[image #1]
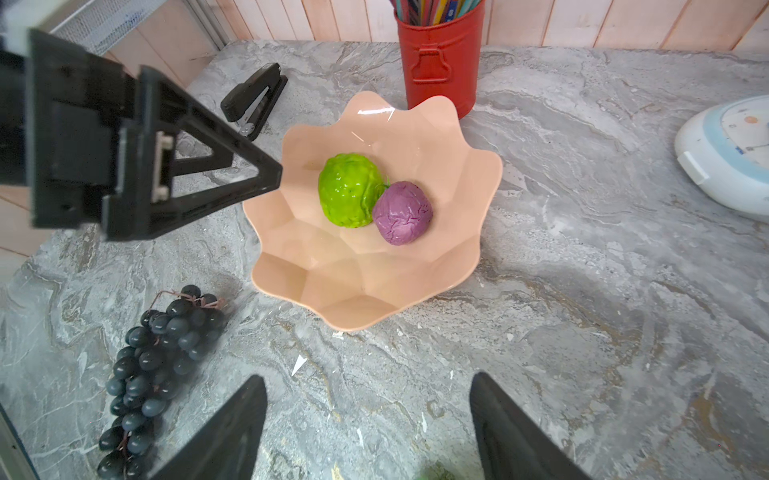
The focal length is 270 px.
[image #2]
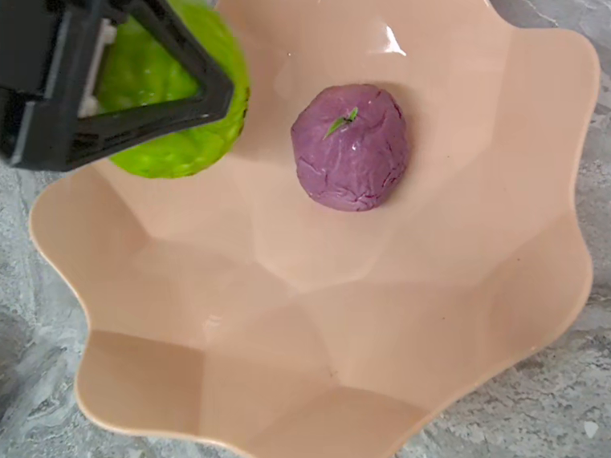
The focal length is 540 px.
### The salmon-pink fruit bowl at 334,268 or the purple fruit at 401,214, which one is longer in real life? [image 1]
the salmon-pink fruit bowl

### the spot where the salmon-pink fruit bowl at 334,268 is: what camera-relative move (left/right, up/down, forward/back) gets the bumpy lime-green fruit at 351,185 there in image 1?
18 millimetres left, 78 millimetres down, 22 millimetres forward

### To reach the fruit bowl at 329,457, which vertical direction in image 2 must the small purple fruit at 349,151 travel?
down

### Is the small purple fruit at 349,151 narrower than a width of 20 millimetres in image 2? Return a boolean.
false

